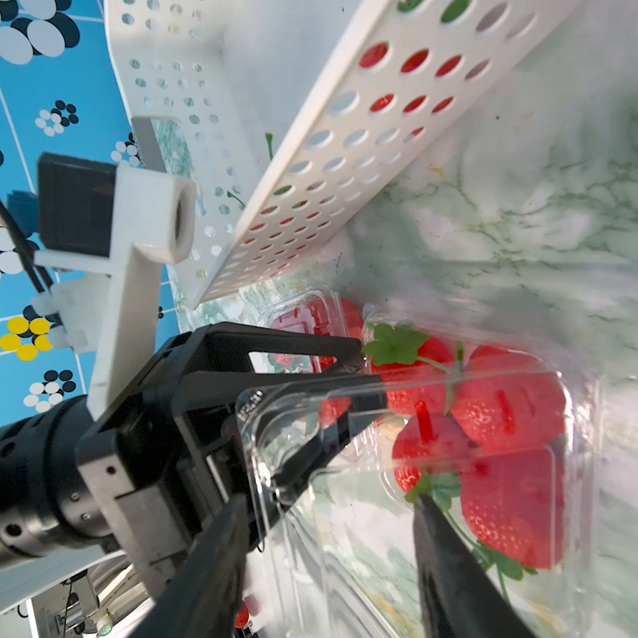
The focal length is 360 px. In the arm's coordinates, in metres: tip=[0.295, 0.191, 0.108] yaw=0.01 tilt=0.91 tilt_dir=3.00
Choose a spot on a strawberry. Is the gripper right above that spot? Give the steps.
Strawberry: at (511, 404)
Where the gripper would land: (451, 424)
Gap right in the picture ≈ 0.012 m
Gap up in the picture ≈ 0.009 m
Picture right, in the arm's axes = (cos(yaw), sin(yaw)) = (cos(0.01), sin(0.01)) = (1.000, 0.010)
Picture up, in the arm's axes = (-sin(yaw), cos(yaw)) = (-0.010, 1.000)
Move = gap right × picture right + gap up × picture up = 0.012 × (1.000, 0.010) + 0.009 × (-0.010, 1.000) = (0.012, 0.009) m
Target = tip + move = (0.295, 0.191) + (0.012, 0.009) = (0.307, 0.200) m
Length of the move = √(0.012² + 0.009²) = 0.015 m
Lined up (within 0.02 m)? 0.015 < 0.02, so yes
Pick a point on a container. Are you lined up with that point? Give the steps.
Container: at (483, 433)
Where the gripper would land: (451, 424)
Gap right in the picture ≈ 0.008 m
Gap up in the picture ≈ -0.001 m
Picture right, in the arm's axes = (cos(yaw), sin(yaw)) = (cos(0.01), sin(0.01)) = (1.000, 0.010)
Picture up, in the arm's axes = (-sin(yaw), cos(yaw)) = (-0.010, 1.000)
Move = gap right × picture right + gap up × picture up = 0.008 × (1.000, 0.010) + (-0.001) × (-0.010, 1.000) = (0.008, -0.001) m
Target = tip + move = (0.295, 0.191) + (0.008, -0.001) = (0.303, 0.190) m
Length of the move = √(0.008² + (-0.001)²) = 0.008 m
Lined up (within 0.02 m)? 0.008 < 0.02, so yes
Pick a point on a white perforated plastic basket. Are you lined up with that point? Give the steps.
White perforated plastic basket: at (217, 65)
Where the gripper would land: (451, 424)
Gap right in the picture ≈ -0.252 m
Gap up in the picture ≈ 0.158 m
Picture right, in the arm's axes = (cos(yaw), sin(yaw)) = (cos(0.01), sin(0.01)) = (1.000, 0.010)
Picture up, in the arm's axes = (-sin(yaw), cos(yaw)) = (-0.010, 1.000)
Move = gap right × picture right + gap up × picture up = -0.252 × (1.000, 0.010) + 0.158 × (-0.010, 1.000) = (-0.254, 0.155) m
Target = tip + move = (0.295, 0.191) + (-0.254, 0.155) = (0.041, 0.346) m
Length of the move = √((-0.254)² + 0.155²) = 0.298 m
Lined up (within 0.02 m)? 0.298 ≥ 0.02, so no
